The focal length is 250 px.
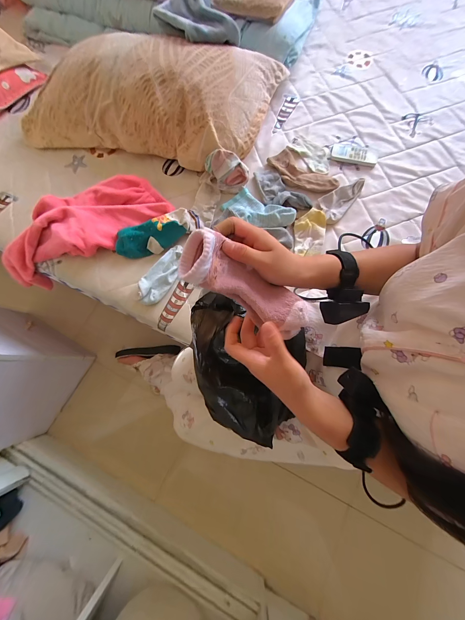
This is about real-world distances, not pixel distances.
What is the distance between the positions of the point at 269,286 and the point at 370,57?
1.071 m

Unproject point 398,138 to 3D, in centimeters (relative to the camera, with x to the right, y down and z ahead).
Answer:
(50.5, -52.6, 66.4)

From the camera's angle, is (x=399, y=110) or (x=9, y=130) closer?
(x=399, y=110)

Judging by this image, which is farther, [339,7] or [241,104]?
[339,7]

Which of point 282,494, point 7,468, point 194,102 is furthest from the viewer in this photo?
point 282,494

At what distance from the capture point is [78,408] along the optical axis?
1.110 metres

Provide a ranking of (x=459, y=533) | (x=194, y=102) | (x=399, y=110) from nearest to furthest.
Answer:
(x=459, y=533) → (x=194, y=102) → (x=399, y=110)

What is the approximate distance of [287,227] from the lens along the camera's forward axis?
61.6 centimetres

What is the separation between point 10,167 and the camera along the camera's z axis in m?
0.742

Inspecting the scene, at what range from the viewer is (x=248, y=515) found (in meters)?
1.188

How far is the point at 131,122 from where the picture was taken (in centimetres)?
61.9

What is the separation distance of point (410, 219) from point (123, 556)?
124.2 centimetres

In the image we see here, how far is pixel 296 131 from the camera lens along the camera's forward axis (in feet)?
2.290

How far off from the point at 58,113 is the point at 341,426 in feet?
3.367

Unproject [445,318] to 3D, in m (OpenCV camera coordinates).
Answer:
(0.189, 0.005, 0.211)

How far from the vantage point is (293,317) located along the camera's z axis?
28.8 cm

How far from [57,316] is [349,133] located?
1.462 metres

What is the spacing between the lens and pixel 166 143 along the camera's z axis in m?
0.651

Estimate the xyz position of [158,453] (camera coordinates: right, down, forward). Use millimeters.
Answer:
(-349, 667, 1280)

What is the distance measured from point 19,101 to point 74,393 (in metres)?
1.099

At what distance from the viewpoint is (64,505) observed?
85.6 cm

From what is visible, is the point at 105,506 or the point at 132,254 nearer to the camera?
the point at 132,254

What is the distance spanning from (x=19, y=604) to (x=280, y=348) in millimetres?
981
